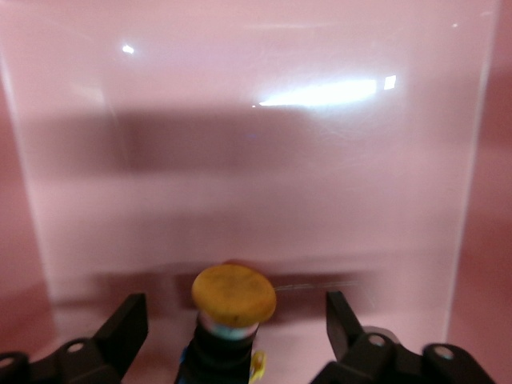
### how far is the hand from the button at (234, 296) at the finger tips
1.9 cm

